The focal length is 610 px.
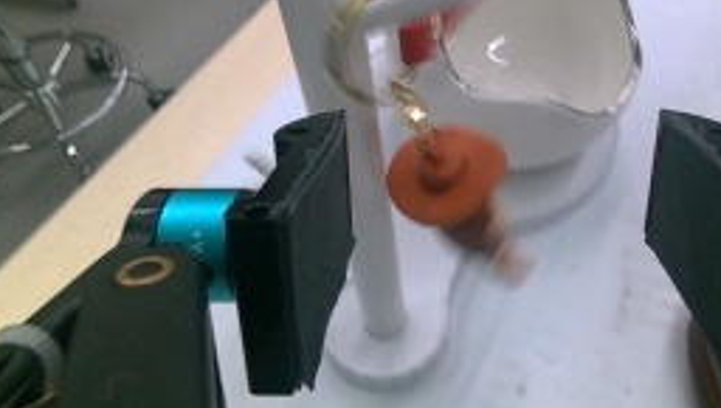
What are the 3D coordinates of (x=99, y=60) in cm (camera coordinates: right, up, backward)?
(-53.5, 30.2, -133.6)

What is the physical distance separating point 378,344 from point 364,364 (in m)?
0.011

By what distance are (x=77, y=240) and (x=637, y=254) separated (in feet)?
1.021

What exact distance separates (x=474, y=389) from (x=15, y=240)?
1083mm

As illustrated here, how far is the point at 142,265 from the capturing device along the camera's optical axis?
0.075 meters

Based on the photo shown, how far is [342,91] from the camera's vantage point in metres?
0.160

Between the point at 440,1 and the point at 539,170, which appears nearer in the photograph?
the point at 440,1

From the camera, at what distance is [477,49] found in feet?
1.143

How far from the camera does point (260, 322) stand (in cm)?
8.1

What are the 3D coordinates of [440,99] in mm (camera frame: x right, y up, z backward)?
(37, 48, -278)

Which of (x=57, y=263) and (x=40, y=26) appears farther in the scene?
(x=40, y=26)

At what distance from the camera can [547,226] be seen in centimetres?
32.3

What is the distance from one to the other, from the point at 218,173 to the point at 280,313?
0.991 ft

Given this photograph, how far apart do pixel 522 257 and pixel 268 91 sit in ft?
0.703

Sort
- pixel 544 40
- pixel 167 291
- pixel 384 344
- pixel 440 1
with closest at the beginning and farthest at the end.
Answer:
pixel 167 291 → pixel 440 1 → pixel 384 344 → pixel 544 40

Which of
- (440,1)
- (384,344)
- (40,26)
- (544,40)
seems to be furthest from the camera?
(40,26)

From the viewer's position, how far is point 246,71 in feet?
1.456

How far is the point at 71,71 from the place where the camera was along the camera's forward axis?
1.348 m

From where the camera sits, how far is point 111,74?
4.360 feet

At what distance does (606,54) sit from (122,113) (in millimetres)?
1131

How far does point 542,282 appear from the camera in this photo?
306 mm

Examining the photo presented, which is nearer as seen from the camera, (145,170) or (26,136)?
(145,170)

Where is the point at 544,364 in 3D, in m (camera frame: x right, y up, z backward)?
(0.086, -0.075, -0.282)
